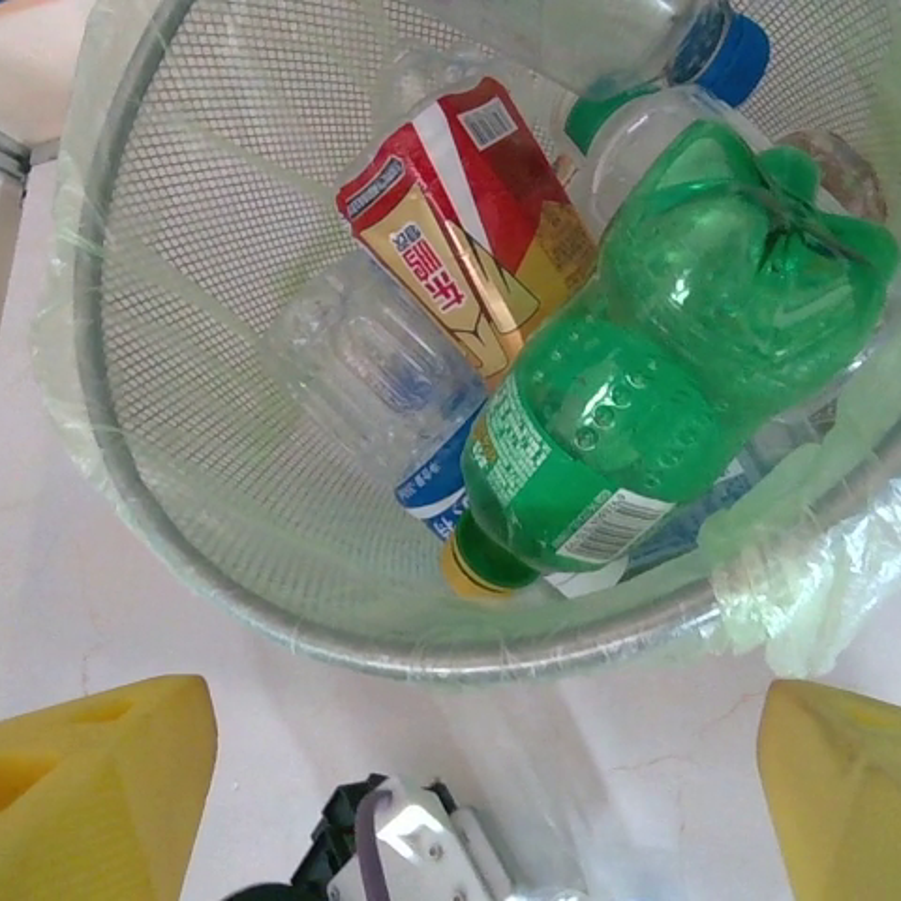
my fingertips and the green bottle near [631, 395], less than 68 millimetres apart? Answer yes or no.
No
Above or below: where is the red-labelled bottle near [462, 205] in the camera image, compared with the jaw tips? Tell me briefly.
In the camera image, the red-labelled bottle near [462, 205] is above the jaw tips.
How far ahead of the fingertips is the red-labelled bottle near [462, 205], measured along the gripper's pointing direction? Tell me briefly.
Something like 155 millimetres.
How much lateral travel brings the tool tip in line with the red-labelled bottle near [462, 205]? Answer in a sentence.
It comes to 7 millimetres to the left.
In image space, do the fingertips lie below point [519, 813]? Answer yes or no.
No.
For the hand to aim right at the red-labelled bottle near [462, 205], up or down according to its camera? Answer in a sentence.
Shift up.
